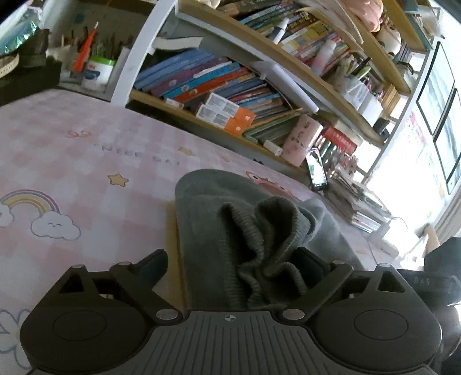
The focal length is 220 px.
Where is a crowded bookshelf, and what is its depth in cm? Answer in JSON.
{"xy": [230, 81], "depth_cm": 55.5}
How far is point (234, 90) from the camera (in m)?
0.57
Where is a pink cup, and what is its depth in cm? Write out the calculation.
Location: (302, 138)
Edges: (289, 133), (311, 146)
Size in the image = sqrt((311 - 289)**2 + (146 - 133)**2) = 26 px
Actual size ~ 7.9 cm
Distance from the camera = focal length * actual size / size in the image = 220 * 7.9 / 26 = 66.8 cm
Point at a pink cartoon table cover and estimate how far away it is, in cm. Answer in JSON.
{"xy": [86, 159], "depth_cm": 21.5}
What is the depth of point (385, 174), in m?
1.22
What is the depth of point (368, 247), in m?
0.51
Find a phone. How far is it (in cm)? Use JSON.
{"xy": [317, 170], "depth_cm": 70.8}
